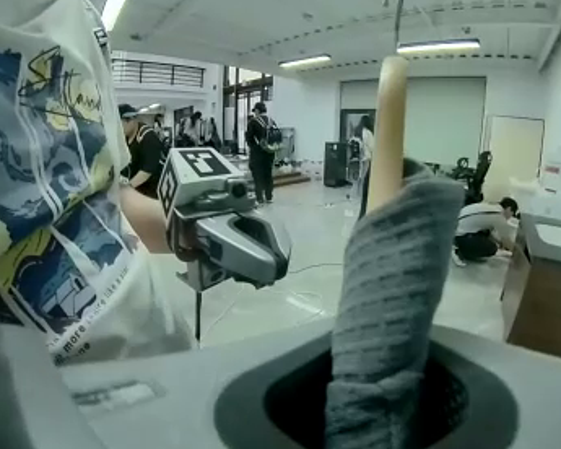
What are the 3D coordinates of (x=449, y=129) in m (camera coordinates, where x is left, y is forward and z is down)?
(-3.015, 3.527, -1.751)

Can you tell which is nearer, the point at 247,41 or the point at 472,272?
the point at 472,272

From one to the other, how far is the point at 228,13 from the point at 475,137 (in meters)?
4.54

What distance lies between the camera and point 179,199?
0.28 m

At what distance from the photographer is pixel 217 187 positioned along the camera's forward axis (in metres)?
0.30

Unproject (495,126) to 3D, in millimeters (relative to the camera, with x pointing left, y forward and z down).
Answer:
(-3353, 2694, -1568)

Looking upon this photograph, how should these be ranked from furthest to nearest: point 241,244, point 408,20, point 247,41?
point 247,41 → point 408,20 → point 241,244

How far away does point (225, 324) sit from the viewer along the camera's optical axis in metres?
1.74

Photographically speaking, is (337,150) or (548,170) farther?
(337,150)

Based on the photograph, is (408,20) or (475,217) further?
(408,20)

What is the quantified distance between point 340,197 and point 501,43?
394.0cm

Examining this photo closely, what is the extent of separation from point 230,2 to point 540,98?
497.3cm

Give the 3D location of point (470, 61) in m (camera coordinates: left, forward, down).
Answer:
(-3.135, 2.805, -2.913)

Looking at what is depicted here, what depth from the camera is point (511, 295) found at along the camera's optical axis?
3.305 feet

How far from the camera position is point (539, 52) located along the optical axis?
177.5 centimetres

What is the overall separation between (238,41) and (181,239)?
505.8 centimetres

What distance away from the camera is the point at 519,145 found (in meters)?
2.44

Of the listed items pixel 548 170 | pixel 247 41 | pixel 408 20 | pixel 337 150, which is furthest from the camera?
pixel 337 150

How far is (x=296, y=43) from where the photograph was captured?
3.80 meters

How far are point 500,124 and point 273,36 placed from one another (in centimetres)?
422.8

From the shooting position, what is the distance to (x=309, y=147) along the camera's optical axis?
19.296 ft

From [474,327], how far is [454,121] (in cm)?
389.2

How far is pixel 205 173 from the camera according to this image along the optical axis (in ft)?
0.98
